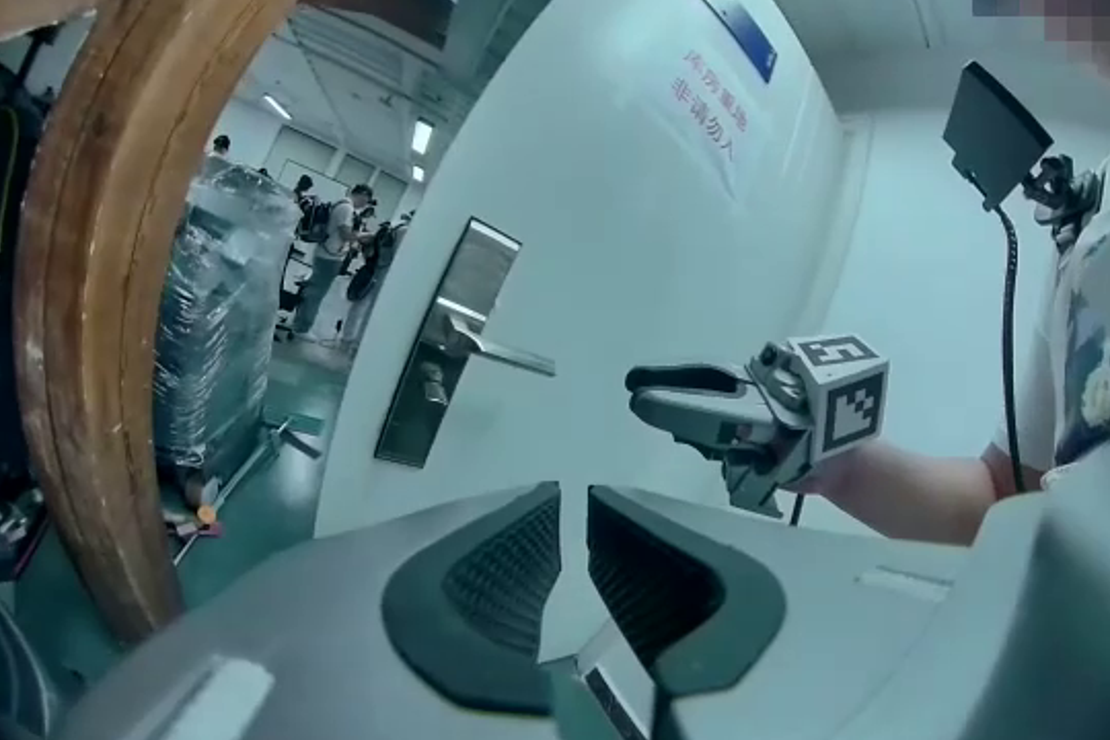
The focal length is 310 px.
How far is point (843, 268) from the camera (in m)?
0.635
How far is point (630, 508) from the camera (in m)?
0.086
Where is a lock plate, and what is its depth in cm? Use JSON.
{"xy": [447, 352], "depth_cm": 34.8}
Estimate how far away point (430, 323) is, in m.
0.331
